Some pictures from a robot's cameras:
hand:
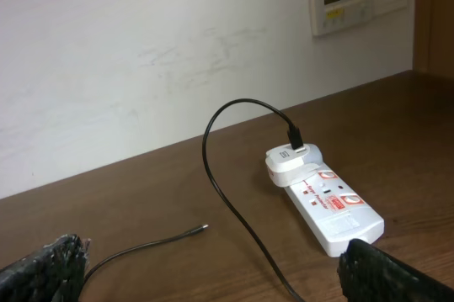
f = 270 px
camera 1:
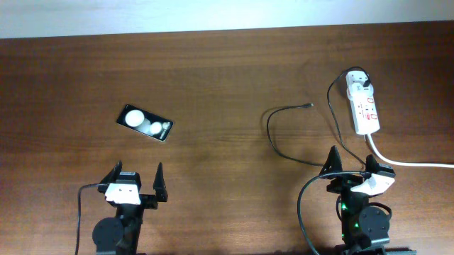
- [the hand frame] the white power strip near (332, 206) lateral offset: 0.129 meters right
